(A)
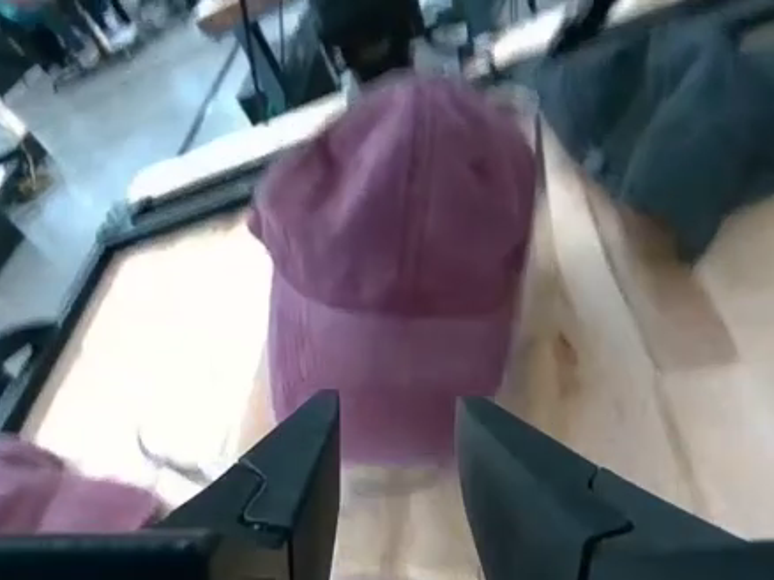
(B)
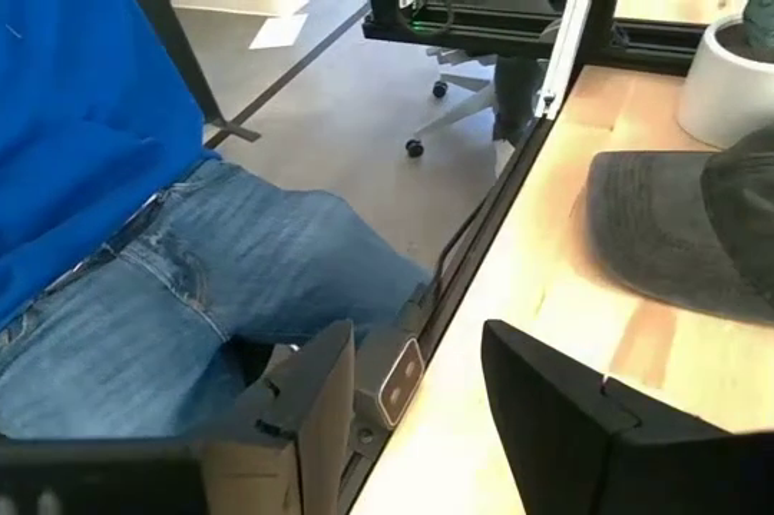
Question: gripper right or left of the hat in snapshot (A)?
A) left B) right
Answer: B)

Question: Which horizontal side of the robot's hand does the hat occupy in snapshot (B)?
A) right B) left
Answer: A)

